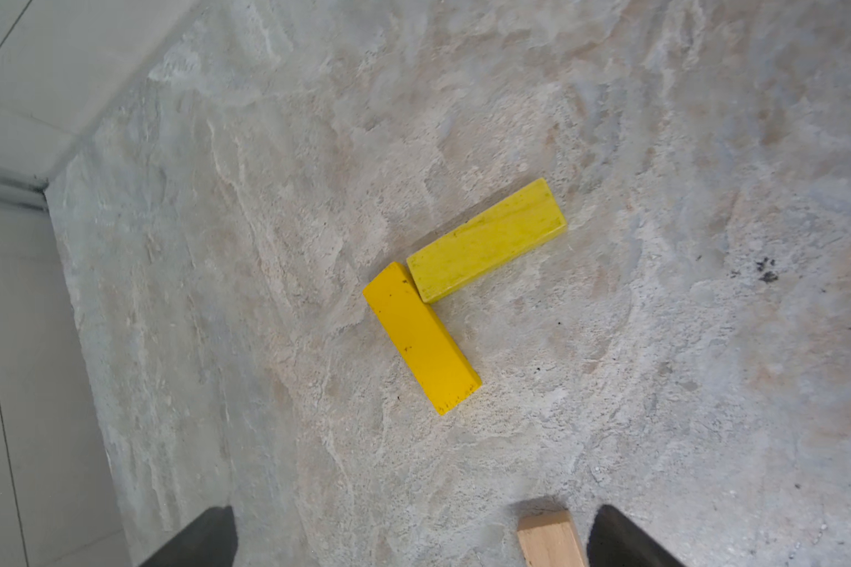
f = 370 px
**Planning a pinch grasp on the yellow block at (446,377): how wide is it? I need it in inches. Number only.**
1.2

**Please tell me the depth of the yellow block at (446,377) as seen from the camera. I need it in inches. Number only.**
8.4

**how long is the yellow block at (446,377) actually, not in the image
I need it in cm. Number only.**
8.7

